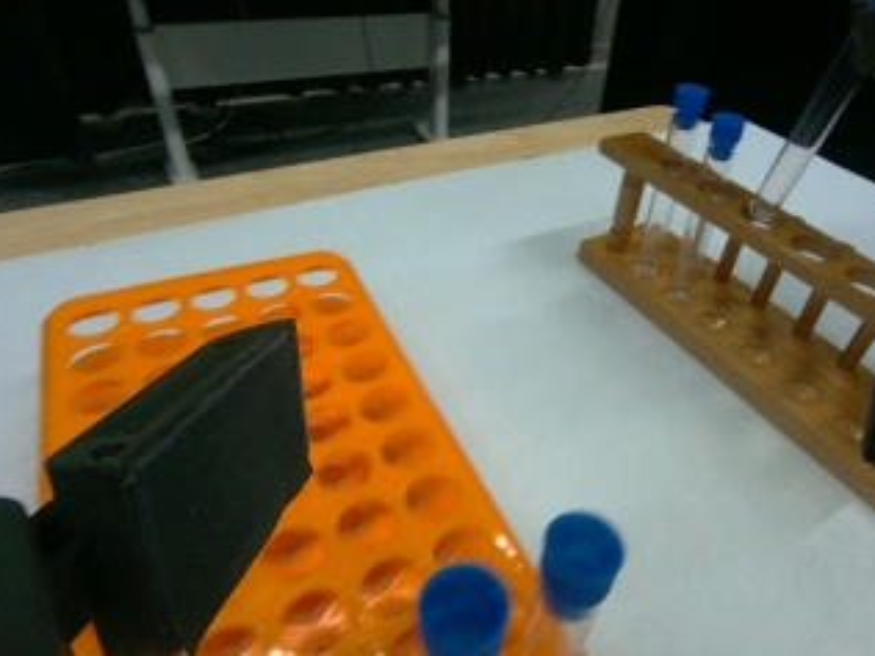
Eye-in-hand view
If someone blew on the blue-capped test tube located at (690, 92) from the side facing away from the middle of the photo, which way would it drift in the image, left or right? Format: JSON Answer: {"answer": "left"}
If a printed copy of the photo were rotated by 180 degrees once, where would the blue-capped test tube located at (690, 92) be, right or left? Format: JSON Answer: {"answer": "left"}
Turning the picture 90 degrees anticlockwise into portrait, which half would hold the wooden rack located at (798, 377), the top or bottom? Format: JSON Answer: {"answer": "top"}
